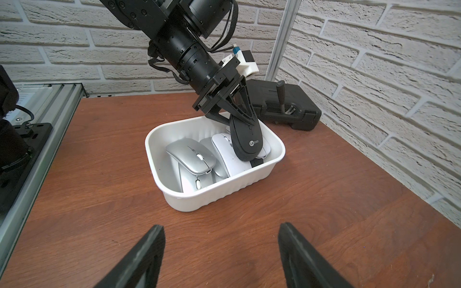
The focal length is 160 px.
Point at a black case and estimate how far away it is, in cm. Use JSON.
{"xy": [303, 120], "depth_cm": 46.0}
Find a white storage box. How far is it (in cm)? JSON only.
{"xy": [197, 128], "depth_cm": 34.9}
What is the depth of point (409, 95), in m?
0.373
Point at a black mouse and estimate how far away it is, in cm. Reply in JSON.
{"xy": [245, 134], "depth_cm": 29.3}
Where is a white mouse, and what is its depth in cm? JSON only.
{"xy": [236, 166], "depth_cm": 30.2}
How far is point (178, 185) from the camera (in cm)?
28.7
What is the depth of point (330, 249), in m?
0.247
